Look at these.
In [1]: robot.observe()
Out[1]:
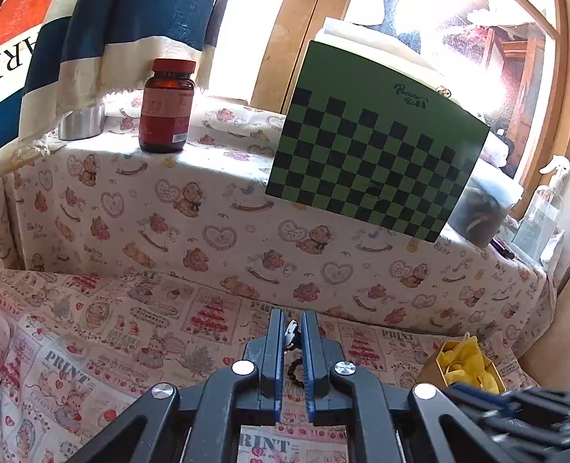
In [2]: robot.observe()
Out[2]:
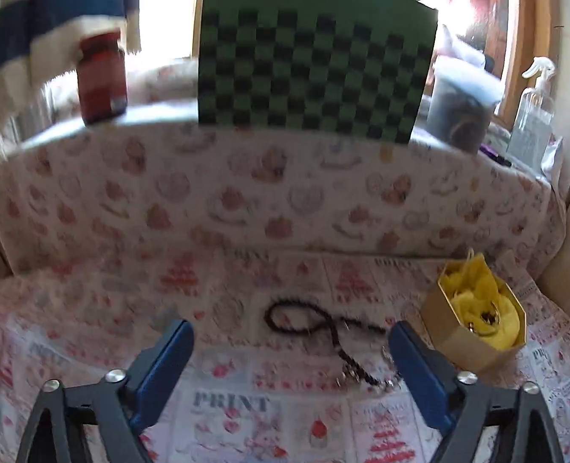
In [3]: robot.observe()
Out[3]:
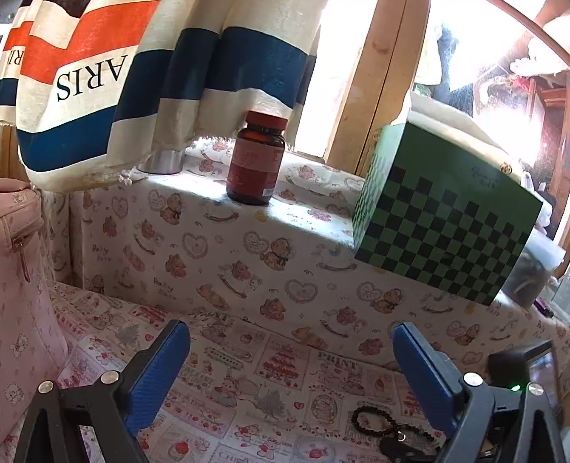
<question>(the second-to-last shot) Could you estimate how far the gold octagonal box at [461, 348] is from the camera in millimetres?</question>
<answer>170 mm</answer>
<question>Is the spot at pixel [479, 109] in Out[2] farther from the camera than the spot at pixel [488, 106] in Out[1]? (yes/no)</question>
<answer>no</answer>
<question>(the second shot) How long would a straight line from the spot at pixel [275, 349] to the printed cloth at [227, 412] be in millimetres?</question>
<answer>64 mm</answer>
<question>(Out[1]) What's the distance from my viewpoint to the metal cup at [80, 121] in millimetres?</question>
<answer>235 mm</answer>
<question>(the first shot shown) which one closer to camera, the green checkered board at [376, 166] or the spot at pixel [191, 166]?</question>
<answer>the green checkered board at [376, 166]</answer>
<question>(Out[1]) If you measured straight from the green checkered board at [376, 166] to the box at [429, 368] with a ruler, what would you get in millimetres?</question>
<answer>219 mm</answer>
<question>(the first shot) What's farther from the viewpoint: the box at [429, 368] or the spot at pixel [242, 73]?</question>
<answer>the spot at pixel [242, 73]</answer>
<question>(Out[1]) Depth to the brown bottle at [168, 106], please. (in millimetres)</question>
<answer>221 mm</answer>
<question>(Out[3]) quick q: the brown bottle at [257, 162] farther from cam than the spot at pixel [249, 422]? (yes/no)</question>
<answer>yes</answer>
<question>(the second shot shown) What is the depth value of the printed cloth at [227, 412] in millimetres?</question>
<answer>138 mm</answer>
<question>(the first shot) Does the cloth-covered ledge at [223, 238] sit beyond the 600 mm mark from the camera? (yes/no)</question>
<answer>no</answer>
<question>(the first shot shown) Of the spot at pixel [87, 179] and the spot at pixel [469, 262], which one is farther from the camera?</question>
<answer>the spot at pixel [469, 262]</answer>
